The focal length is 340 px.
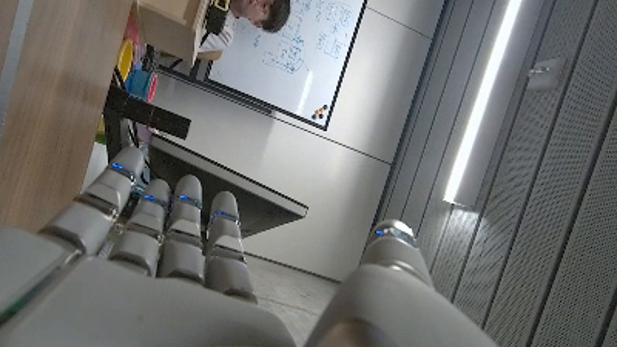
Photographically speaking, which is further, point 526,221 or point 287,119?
point 287,119

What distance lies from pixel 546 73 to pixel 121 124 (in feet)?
6.006

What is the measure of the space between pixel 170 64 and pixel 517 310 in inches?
76.82

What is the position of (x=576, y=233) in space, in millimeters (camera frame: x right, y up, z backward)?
(956, -211, -1411)

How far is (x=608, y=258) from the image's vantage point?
129.9cm

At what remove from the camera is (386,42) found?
97.80 inches

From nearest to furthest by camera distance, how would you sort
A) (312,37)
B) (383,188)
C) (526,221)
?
(526,221)
(312,37)
(383,188)

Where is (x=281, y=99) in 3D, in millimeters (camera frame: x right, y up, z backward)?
(-170, 394, -2021)

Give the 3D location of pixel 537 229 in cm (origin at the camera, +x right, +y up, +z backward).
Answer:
(90.6, -21.6, -154.0)

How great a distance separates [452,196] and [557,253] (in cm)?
48.5

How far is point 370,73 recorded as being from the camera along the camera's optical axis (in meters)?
2.460

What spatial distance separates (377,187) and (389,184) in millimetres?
83

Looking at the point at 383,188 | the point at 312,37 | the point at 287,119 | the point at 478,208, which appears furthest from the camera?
the point at 383,188

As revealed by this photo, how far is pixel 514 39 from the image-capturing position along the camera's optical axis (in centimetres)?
185.1

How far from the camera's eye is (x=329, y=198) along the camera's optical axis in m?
2.412

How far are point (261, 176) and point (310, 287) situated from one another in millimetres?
726

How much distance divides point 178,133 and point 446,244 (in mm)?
1687

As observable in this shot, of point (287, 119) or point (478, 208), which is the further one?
point (287, 119)

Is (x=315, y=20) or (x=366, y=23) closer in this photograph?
(x=315, y=20)

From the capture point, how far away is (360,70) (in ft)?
7.982

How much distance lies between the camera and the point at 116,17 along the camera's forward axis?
1.404 feet

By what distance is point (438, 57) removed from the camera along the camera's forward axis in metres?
2.480

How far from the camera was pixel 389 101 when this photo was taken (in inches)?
99.12
